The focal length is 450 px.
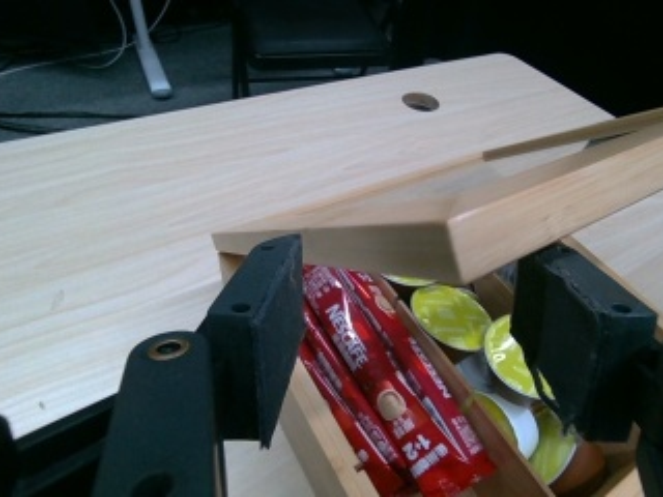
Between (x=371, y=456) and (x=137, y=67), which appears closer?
(x=371, y=456)

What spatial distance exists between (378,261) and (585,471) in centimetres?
20.6

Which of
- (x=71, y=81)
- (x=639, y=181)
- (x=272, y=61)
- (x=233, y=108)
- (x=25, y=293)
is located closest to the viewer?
(x=639, y=181)

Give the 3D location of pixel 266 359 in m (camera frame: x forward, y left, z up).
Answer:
(0.076, 0.011, -0.018)

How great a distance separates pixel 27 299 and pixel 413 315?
0.275 metres

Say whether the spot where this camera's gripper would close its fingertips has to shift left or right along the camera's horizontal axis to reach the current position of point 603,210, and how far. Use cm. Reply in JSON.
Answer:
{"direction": "right", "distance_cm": 4.2}

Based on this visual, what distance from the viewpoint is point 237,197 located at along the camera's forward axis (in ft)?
1.408

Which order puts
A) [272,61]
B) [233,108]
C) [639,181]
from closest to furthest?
[639,181] → [233,108] → [272,61]

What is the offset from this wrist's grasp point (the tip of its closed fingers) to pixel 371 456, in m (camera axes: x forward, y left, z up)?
(0.099, 0.001, -0.091)

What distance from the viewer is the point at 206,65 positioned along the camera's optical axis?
2.017m

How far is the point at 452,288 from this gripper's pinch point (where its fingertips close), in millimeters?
182

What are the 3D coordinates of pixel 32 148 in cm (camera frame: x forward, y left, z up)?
(46.0, 28.7, 9.7)

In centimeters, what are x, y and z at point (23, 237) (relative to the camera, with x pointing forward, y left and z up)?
(38.0, 24.3, 0.9)

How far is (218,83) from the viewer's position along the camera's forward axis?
1915mm

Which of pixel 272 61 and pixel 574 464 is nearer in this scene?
pixel 574 464

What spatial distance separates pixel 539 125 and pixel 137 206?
0.486 meters

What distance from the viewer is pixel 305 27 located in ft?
4.085

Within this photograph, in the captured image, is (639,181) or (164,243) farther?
(164,243)

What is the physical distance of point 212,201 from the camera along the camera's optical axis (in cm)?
42.2

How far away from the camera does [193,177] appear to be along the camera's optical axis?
1.461 ft

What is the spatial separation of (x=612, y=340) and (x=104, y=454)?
7.1 cm

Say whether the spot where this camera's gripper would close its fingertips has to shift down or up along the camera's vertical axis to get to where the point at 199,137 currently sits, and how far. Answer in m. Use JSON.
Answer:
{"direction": "up", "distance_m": 0.125}

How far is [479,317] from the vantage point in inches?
10.49

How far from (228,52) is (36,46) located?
744mm

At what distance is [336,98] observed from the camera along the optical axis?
574mm

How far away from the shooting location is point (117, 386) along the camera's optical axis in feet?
0.977

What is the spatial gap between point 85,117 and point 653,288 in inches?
69.95
